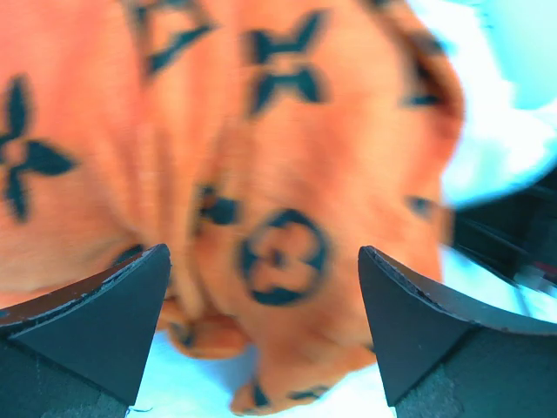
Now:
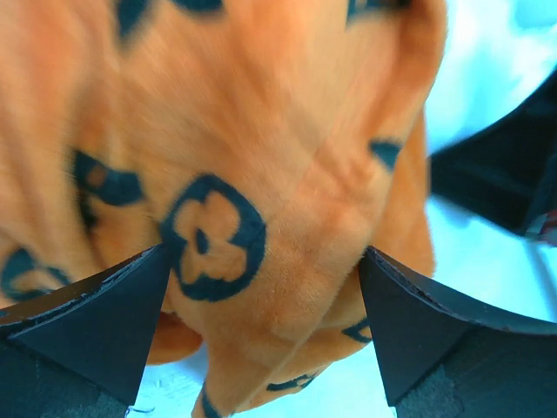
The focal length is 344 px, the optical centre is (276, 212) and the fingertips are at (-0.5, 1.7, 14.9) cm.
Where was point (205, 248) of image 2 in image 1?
[279, 264]
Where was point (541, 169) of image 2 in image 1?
[527, 226]
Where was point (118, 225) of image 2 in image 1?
[213, 240]
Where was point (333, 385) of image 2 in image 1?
[343, 399]
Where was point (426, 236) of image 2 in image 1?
[437, 270]
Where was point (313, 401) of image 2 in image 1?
[324, 412]
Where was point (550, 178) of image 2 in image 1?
[537, 231]
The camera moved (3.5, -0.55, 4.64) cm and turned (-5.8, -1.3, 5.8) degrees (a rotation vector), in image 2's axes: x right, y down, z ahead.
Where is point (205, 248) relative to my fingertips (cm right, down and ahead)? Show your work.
Same point in image 1: (279, 264)
Lens distortion: small
With the camera's turn undone = (279, 264) rotated by (5.8, 1.3, -5.8) degrees = (290, 228)
Disparity in x = 290 - 205 = 85 px
Pixels from centre = 290 - 276 = 14 px
Depth = (focal length * move right - pixels from centre * move ahead) / disparity = (344 * 3.5 - 14 * 4.64) / 85 = (1204 - 64.96) / 85 = 1139.04 / 85 = 13.4 cm
Right of the camera = (x - centre x) * depth / focal length = (205 - 276) * 13.4 / 344 = -2.8 cm
Down from the camera = (y - centre y) * depth / focal length = (248 - 212) * 13.4 / 344 = 1.4 cm
From the fingertips = (right, down, depth) - fingertips = (-2.8, 1.4, 13.4) - (-0.5, 1.7, 14.9) = (-2.3, -0.3, -1.5) cm
Between the fingers? maybe
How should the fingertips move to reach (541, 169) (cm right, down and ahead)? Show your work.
Same point in image 1: (527, 226)
Lens distortion: small
With the camera's turn undone = (527, 226) rotated by (5.8, 1.3, -5.8) degrees = (539, 165)
Disparity in y = 165 - 169 = -4 px, too small to triangulate
Depth by eye ≈ 16.9 cm
Right of the camera ≈ 13.3 cm
Down from the camera ≈ -2.2 cm
From the fingertips = (right, down, depth) - fingertips = (13.3, -2.2, 16.9) - (-0.5, 1.7, 14.9) = (13.8, -3.9, 2.0) cm
Between the fingers? no
